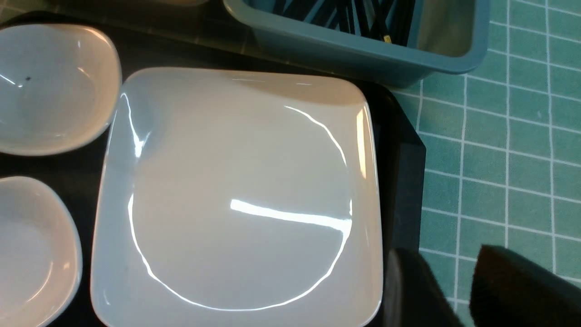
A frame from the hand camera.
Distance of the spot at column 32, row 112 from the lens?
A: 27.9 inches
B: 14.8 inches
Answer:
B
Checking: how far is the spot at column 534, row 40 from the spot at column 173, row 162?
A: 12.0 inches
B: 17.1 inches
Answer:
B
between the spot at column 368, row 188 and the spot at column 555, row 117 which is further from camera
A: the spot at column 368, row 188
B: the spot at column 555, row 117
Answer:
B
